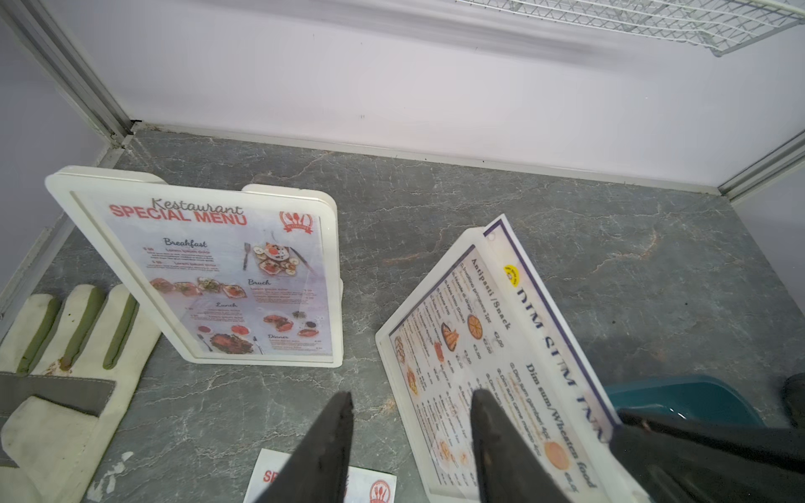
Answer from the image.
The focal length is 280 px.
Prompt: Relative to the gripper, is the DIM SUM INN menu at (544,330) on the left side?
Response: nope

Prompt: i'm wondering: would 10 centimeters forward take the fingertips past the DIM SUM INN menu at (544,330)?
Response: yep

